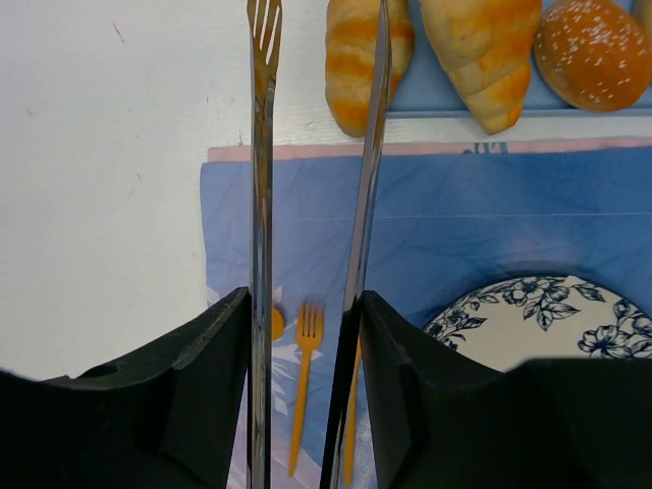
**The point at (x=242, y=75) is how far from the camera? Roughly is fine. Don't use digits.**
thirty-two centimetres

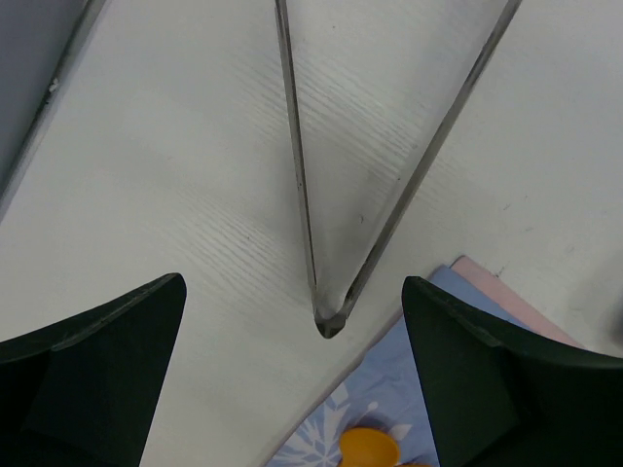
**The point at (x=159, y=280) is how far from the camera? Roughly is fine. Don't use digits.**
thirteen centimetres

